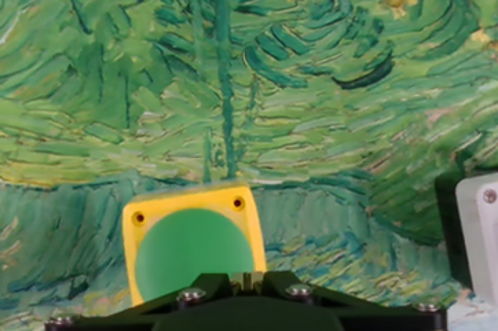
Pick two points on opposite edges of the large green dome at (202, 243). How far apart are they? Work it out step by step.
True size ≈ 5.5 cm
Opposite edges: (136, 263), (241, 233)
Size in pixels = sqrt((241 - 136)^2 + (263 - 233)^2) = 109 px
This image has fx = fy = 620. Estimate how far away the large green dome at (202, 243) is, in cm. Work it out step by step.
Depth = focal length * true size / size in pixels = 620 * 5.5 / 109 = 31.3 cm
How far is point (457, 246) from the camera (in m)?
0.386
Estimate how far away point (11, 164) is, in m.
0.394
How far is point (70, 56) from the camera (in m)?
0.396
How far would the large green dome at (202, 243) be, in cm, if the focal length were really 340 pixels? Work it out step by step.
Depth = focal length * true size / size in pixels = 340 * 5.5 / 109 = 17.2 cm
